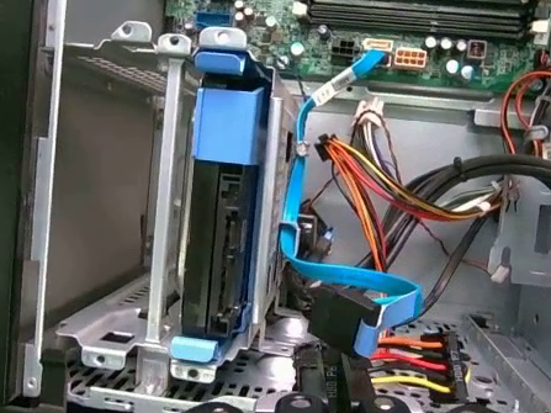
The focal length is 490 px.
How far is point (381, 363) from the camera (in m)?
0.17
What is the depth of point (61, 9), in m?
0.17
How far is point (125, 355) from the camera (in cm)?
18.4
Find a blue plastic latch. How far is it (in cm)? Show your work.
Pixel: (186, 349)
Endpoints: (170, 347), (215, 352)
Size in pixels = √((215 - 170)² + (352 - 347)²) = 45 px
Physical size ≈ 1.7 cm
Depth = focal length × physical size / size in pixels = 490 × 1.7 / 45 = 18.5 cm
